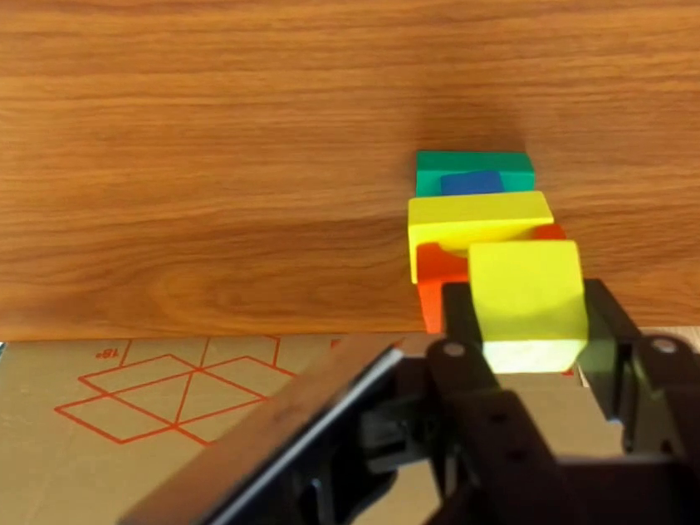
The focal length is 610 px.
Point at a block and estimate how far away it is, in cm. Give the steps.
Location: (525, 273)
Edge pixels: (525, 241), (532, 371)
Span in the image = sqrt((532 - 525)^2 + (371 - 241)^2) = 130 px
True span: about 3.6 cm
Distance = focal length * true span / span in the image = 610 * 3.6 / 130 = 16.9 cm
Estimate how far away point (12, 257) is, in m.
0.363
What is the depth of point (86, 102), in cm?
31.7
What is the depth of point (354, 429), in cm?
11.0
